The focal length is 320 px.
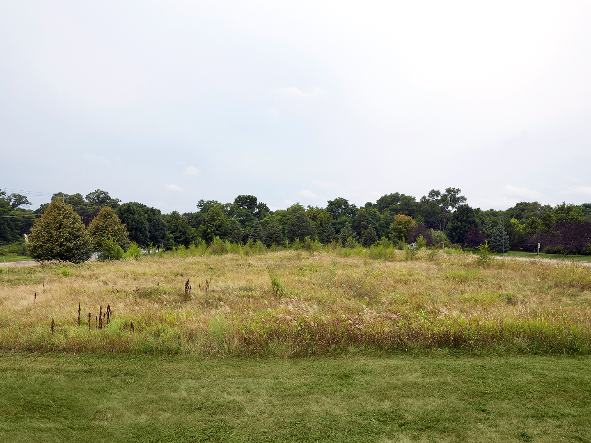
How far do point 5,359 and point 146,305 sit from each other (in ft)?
8.85

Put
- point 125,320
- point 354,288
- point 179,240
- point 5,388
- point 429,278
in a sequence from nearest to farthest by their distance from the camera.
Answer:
point 5,388
point 125,320
point 354,288
point 429,278
point 179,240

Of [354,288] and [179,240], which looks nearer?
[354,288]

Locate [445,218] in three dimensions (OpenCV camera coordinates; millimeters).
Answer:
(32495, -585, 73289)

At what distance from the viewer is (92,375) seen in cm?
380

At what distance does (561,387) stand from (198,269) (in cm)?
1347

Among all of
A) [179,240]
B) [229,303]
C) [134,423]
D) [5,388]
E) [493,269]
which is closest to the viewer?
[134,423]

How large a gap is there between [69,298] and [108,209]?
2605cm

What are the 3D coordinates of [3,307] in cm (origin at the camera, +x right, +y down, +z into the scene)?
(-677, 199, 684)

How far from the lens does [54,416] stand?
2.89m

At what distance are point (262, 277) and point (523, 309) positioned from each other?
7371 mm

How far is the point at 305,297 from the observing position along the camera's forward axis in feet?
25.4

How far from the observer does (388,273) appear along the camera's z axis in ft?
41.9

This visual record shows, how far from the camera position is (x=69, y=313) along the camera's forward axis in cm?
615

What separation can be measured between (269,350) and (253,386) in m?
1.08

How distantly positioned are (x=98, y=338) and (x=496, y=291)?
9599mm

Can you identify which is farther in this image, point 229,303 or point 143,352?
point 229,303

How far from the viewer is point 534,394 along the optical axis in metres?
3.53

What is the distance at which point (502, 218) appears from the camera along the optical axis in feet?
170

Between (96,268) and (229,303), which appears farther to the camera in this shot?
(96,268)

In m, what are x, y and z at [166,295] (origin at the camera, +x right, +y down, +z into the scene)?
(-3.29, 1.89, 7.81)

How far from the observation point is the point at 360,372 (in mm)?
3997

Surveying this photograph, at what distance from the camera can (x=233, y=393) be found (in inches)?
133
